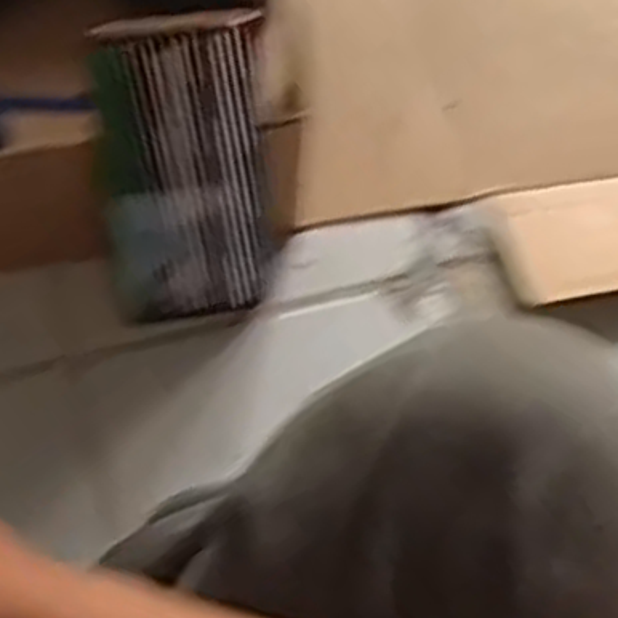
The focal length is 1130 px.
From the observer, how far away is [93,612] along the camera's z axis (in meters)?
0.33

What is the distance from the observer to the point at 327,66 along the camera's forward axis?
0.66 meters

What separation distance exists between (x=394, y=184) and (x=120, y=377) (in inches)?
7.41

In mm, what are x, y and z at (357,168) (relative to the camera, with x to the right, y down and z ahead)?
(28, -80, 642)

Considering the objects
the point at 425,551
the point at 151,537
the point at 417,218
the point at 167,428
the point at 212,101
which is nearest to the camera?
the point at 425,551

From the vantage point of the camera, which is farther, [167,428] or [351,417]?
[167,428]

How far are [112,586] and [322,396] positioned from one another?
9.1cm

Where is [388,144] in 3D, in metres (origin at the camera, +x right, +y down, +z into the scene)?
(0.045, -0.094, 0.649)

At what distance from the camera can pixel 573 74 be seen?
2.259 ft

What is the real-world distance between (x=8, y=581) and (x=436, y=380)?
0.471 ft

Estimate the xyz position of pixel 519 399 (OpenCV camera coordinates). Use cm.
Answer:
(6.4, 2.7, 34.9)

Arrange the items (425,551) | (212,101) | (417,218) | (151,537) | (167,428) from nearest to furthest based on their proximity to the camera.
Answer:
1. (425,551)
2. (151,537)
3. (212,101)
4. (167,428)
5. (417,218)

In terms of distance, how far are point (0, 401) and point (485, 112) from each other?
1.058 ft

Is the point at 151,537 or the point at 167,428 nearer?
the point at 151,537

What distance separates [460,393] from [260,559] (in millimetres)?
81

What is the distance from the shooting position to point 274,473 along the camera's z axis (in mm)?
363

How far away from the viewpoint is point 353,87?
2.162 feet

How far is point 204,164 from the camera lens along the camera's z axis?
1.751 ft

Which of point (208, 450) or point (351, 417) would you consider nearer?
point (351, 417)

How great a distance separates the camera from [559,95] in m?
0.68

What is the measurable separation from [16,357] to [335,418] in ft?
0.90

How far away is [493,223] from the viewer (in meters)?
0.63

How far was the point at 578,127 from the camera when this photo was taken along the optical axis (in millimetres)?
670
